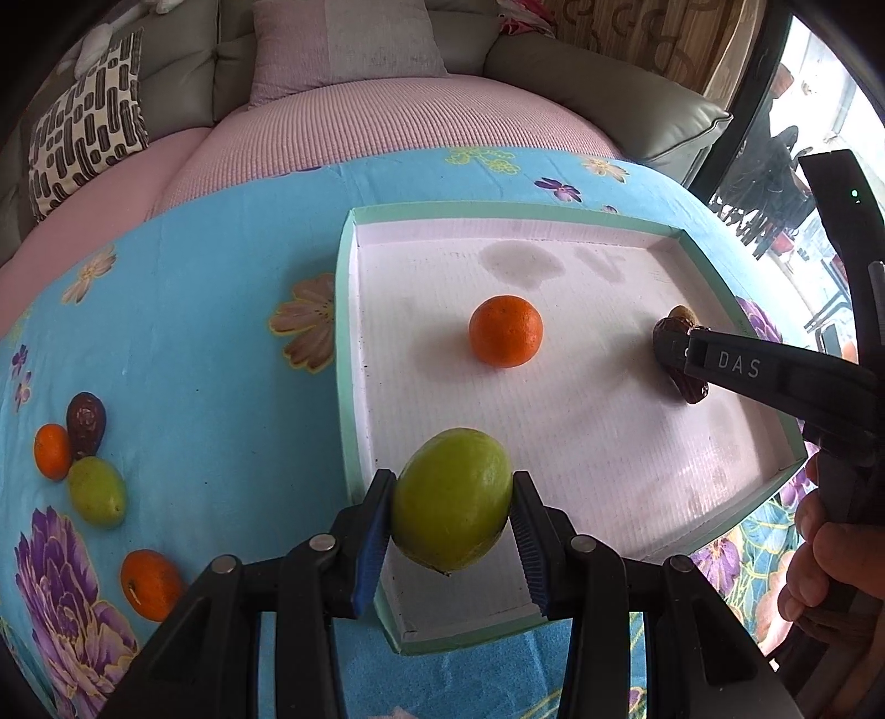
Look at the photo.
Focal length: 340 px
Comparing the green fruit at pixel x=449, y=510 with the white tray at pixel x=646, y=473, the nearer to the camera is the green fruit.
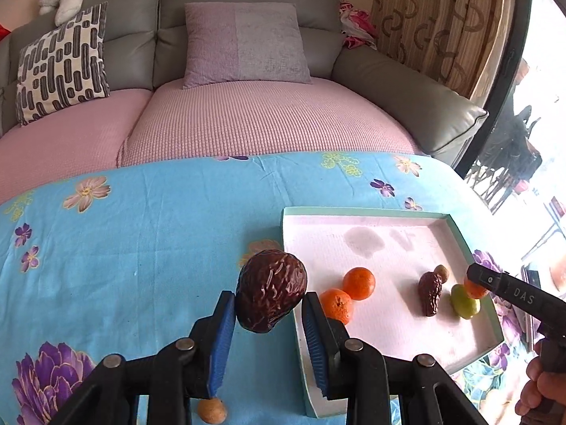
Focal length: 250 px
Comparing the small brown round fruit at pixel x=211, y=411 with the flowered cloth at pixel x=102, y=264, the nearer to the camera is the small brown round fruit.
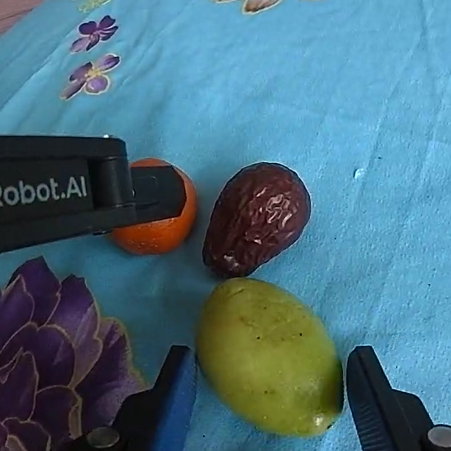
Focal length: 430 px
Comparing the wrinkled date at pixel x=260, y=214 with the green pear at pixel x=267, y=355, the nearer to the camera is the green pear.
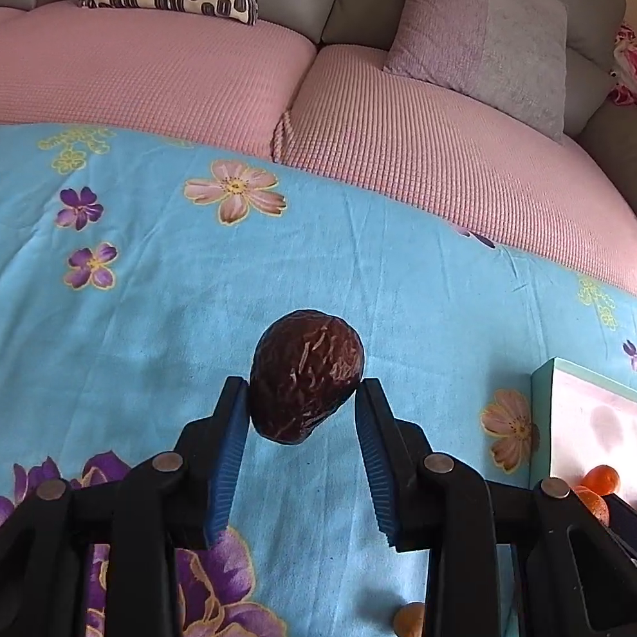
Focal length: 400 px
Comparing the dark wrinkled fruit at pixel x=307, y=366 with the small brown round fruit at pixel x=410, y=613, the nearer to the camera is the dark wrinkled fruit.
